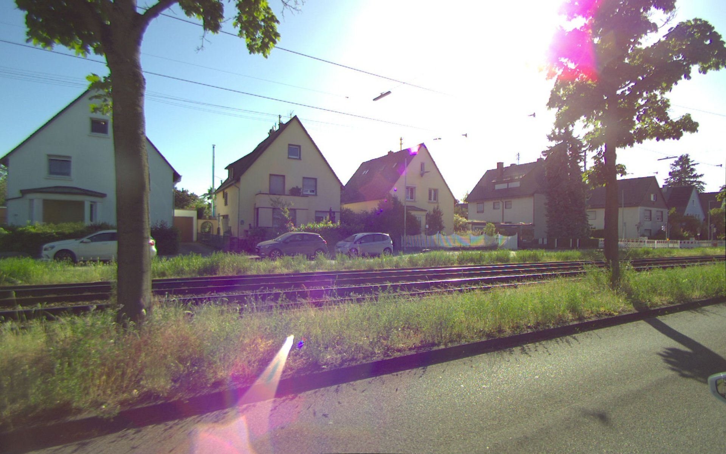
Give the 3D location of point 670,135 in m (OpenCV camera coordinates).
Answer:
(7.95, -2.37, 9.71)

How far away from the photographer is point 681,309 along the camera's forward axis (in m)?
7.24

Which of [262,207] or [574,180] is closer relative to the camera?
[262,207]

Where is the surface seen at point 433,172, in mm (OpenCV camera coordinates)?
(7154, -5770, 39079)

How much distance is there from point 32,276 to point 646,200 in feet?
254

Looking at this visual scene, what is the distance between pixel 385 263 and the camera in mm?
14811

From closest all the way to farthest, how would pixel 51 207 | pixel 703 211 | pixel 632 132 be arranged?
pixel 632 132
pixel 51 207
pixel 703 211

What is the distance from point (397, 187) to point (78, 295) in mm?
30979

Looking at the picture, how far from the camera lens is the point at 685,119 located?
9455mm

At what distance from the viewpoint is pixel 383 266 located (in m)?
13.9

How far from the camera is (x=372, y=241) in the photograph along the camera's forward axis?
23449 mm

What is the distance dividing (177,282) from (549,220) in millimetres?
44060

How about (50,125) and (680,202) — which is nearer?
(50,125)

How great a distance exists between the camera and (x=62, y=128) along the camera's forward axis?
23460 mm

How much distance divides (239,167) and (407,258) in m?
19.4

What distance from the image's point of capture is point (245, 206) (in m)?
29.3

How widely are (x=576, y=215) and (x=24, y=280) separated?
4759 cm

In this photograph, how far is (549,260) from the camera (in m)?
19.1

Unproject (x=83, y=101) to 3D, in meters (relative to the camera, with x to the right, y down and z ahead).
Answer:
(-3.05, -1.34, 4.03)

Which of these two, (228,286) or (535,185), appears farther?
(535,185)

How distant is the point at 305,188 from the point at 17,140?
18447mm

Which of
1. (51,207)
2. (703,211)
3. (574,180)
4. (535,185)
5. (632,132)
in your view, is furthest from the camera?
(703,211)

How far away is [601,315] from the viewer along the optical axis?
640 cm
